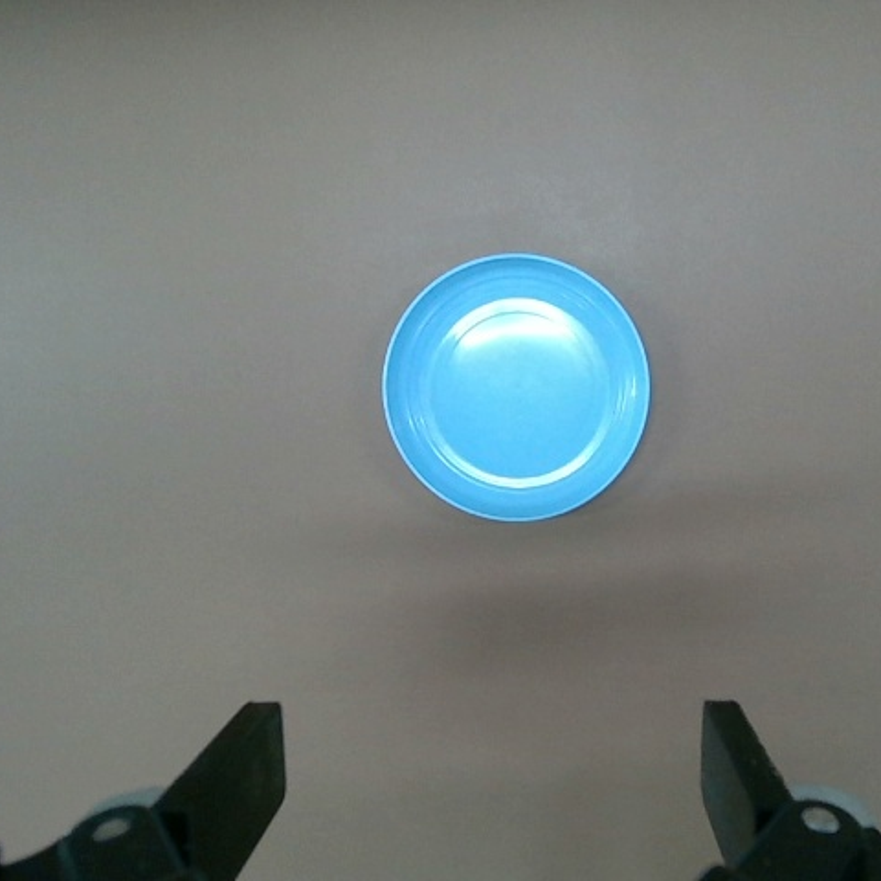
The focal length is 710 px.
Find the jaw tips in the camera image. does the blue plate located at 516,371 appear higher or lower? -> higher
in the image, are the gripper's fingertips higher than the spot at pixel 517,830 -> yes
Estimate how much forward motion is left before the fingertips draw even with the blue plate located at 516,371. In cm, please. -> 38.6
